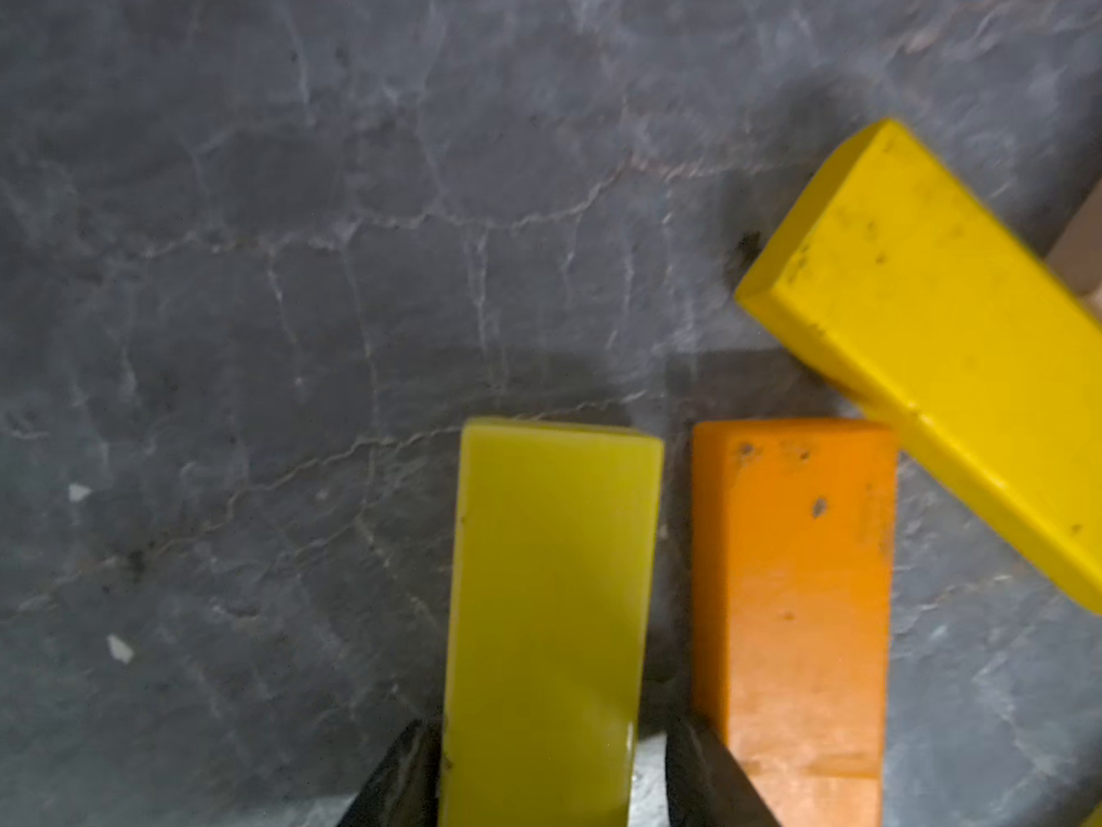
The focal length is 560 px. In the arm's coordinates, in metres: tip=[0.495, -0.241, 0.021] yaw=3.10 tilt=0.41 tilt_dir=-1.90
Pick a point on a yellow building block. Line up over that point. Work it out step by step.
Yellow building block: at (565, 826)
Going straight down, the gripper lands at: (554, 751)
Error right in the image ≈ 0.000 m
Error up in the image ≈ -0.003 m
Image right, in the arm's axes = (cos(yaw), sin(yaw)) = (cos(3.10), sin(3.10)) = (-0.999, 0.042)
Image up, in the arm's axes = (-sin(yaw), cos(yaw)) = (-0.042, -0.999)
Move = error right × image right + error up × image up = 0.000 × (-0.999, 0.042) + (-0.003) × (-0.042, -0.999) = (0.000, 0.003) m
Goal = tip + move = (0.495, -0.241) + (0.000, 0.003) = (0.495, -0.238) m
Length of the move = √(0.000² + 0.003²) = 0.003 m
Lined up before moving (within 0.02 m)? 0.003 < 0.02, so yes
